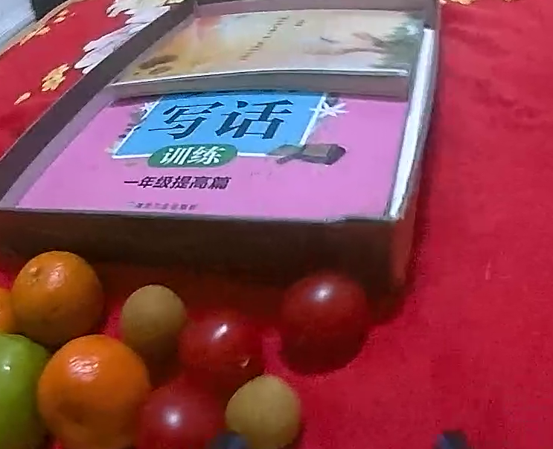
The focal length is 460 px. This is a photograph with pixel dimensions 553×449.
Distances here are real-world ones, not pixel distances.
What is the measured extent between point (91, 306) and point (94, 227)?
0.03m

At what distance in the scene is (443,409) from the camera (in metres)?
0.12

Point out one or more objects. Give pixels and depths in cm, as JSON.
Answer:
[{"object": "yellowish fruit", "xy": [264, 413], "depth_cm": 12.5}, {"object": "pink book", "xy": [229, 157], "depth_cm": 23.3}, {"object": "grey box", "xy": [199, 238], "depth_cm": 16.5}, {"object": "red tomato", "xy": [181, 424], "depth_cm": 12.4}]

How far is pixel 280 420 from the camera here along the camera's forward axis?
124mm

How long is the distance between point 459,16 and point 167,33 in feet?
0.81

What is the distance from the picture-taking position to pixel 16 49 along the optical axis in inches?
21.15

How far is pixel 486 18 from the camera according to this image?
1.049 feet

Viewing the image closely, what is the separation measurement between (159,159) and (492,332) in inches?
7.42

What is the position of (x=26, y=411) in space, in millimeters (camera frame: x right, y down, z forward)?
(-96, 63, 142)

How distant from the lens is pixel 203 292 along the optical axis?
0.579ft

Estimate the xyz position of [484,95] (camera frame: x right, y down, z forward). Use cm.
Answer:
(11.5, -8.0, 23.8)

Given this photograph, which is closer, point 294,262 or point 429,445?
point 429,445

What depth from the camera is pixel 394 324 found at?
147mm

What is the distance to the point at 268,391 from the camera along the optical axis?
0.421 feet

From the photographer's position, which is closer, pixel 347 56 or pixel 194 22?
pixel 347 56

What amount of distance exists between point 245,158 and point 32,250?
118mm

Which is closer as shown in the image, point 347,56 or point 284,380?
point 284,380

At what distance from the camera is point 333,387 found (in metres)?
0.14
